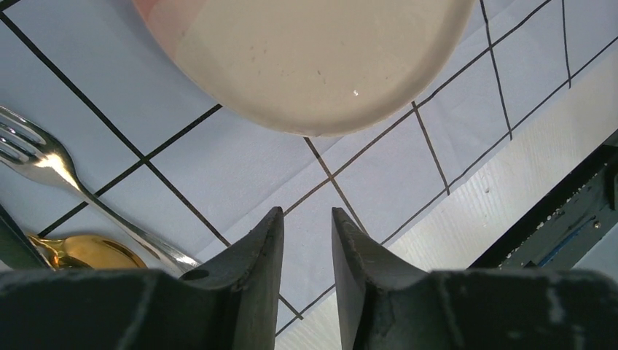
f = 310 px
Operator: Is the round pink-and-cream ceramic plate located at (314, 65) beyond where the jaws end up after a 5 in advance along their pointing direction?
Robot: Nope
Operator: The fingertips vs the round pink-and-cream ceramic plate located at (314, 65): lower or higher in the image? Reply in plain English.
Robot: In the image, the fingertips appear lower than the round pink-and-cream ceramic plate located at (314, 65).
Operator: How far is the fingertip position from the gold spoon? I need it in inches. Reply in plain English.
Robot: The gold spoon lies roughly 4.7 in from the fingertips.
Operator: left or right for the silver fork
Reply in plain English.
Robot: With respect to the fingers, the silver fork is located on the left.
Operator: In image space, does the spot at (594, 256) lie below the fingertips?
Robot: Yep.
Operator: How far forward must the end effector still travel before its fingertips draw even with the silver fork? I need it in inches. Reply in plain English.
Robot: Moving straight along its axis, the tool tip reaches the level of the silver fork after 0.8 in.
